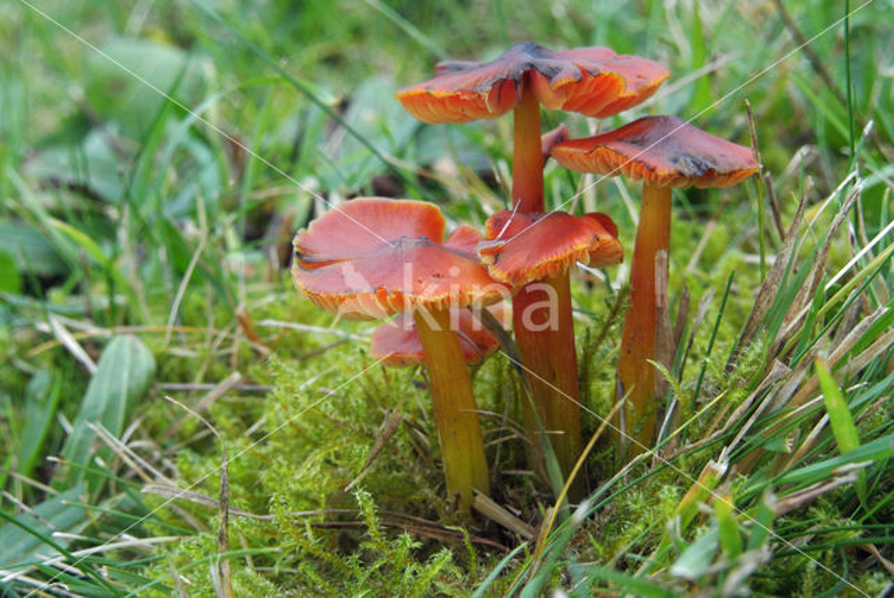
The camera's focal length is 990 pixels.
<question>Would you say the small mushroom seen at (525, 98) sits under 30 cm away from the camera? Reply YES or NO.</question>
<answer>YES</answer>
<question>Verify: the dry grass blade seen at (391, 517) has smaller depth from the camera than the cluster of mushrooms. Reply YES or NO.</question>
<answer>NO</answer>
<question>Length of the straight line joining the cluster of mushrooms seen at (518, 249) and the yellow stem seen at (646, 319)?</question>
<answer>3.4 cm</answer>
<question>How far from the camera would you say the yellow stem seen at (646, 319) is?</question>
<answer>17.5 cm</answer>
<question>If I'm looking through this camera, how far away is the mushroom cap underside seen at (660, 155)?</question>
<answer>15.5 cm</answer>
